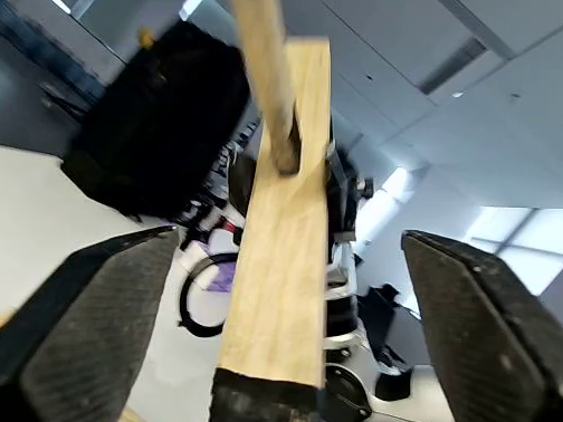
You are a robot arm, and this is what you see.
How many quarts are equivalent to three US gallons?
Three US gallons are equivalent to twelve quarts.
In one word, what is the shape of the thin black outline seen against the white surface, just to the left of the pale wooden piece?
Circular
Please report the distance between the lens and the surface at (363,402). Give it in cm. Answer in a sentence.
From the viewpoint of this photo, the surface at (363,402) is 30.5 cm away.
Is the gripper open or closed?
The gripper is open.
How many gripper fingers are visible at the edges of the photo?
Two gripper fingers are visible.
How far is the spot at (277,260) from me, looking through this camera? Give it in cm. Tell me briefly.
The spot at (277,260) sits 12.7 cm from the camera.
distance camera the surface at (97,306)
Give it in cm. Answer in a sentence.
Seen from the camera, the surface at (97,306) lies at a depth of 6.4 cm.
